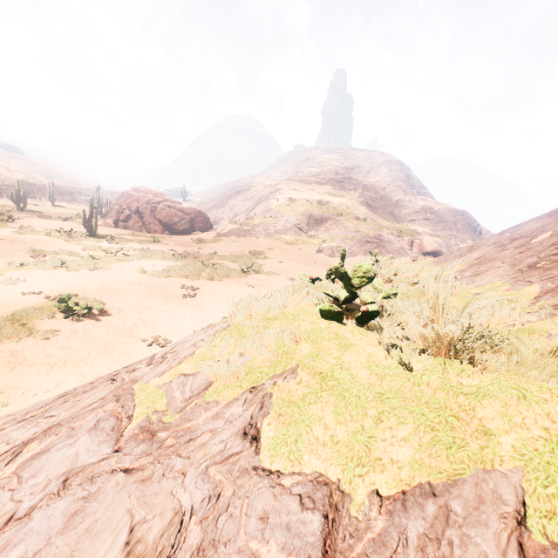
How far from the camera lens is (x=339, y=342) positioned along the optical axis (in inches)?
62.4

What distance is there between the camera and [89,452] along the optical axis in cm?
151

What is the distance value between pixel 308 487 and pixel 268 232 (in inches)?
1207

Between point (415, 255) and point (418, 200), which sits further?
point (418, 200)

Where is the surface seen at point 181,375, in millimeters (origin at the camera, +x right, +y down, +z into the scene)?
(-646, 640, 1854)

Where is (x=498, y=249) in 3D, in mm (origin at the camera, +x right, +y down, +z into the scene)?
(4464, -595, 5680)

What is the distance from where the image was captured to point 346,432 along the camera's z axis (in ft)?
3.75

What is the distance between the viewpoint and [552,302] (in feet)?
8.16

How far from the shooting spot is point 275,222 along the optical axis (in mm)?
32844

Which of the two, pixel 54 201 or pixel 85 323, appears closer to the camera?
pixel 85 323

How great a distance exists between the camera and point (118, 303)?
917 cm

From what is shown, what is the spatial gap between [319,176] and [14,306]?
193 ft

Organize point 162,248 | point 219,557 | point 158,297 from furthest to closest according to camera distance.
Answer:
point 162,248, point 158,297, point 219,557

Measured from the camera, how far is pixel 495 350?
4.87ft

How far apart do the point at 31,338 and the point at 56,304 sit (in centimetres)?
172

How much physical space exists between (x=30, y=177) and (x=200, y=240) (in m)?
62.4

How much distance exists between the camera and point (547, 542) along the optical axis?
741 mm

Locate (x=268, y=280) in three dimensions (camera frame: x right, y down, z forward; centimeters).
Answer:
(-61, 7, 1555)

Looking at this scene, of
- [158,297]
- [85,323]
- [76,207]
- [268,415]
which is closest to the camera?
[268,415]

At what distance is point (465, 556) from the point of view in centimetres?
77

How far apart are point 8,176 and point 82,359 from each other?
75479 millimetres

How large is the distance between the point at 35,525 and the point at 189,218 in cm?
3177
